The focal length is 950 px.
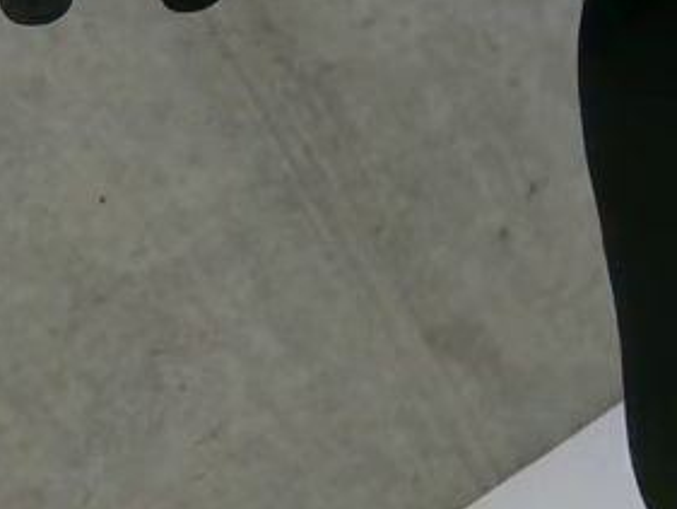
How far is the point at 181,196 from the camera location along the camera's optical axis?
25.62 inches

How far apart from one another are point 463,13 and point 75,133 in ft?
0.954

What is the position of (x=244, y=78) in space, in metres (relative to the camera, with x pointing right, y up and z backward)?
(-0.067, 0.121, -0.671)

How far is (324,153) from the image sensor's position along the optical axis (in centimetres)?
68.0

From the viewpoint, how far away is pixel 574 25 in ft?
2.423

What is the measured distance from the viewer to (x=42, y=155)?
2.063 ft

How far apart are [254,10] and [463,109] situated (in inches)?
6.50

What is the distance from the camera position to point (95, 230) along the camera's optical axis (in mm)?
633

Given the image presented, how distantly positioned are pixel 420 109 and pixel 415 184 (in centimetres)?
5.3

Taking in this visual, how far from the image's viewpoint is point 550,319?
71.2 cm

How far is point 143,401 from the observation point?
630 millimetres

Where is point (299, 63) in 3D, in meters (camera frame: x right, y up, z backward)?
(-0.029, 0.132, -0.682)

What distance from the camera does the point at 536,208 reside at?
2.353 ft

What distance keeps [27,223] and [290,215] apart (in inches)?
7.09

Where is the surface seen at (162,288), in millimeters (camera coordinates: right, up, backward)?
(-121, -23, -641)

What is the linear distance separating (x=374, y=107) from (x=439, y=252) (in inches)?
4.42

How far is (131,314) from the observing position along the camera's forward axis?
63.4cm

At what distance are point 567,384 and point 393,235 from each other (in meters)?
0.170
